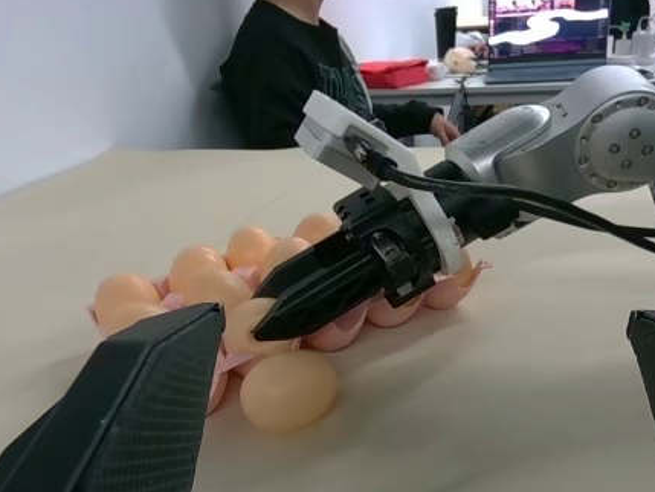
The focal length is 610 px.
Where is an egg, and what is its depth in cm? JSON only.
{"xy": [287, 393], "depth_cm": 29.3}
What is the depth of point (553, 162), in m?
0.313
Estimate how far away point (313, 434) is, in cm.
30.3
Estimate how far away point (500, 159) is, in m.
0.319
